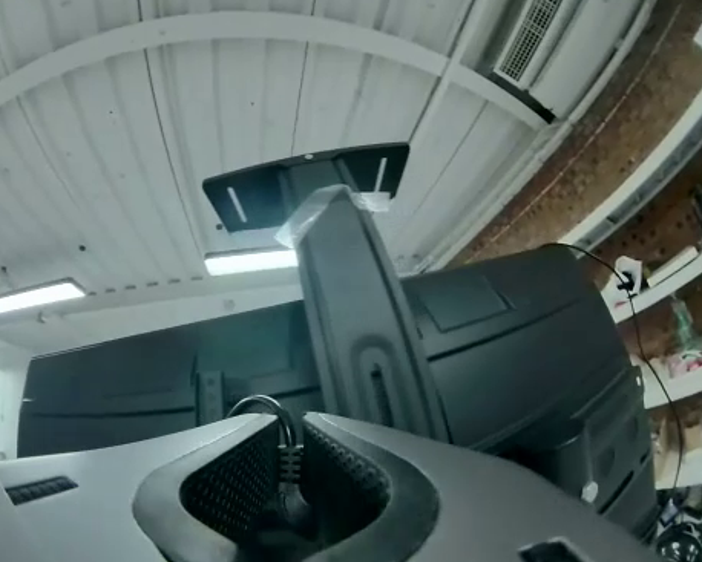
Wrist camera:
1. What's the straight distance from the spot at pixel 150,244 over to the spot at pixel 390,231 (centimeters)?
217.2
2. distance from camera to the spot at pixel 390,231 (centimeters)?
235.7
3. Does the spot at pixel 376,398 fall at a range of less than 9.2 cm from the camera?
no
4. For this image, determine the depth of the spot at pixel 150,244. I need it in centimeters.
141.6
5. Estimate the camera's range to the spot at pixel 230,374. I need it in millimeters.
235
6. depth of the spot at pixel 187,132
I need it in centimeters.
94.5
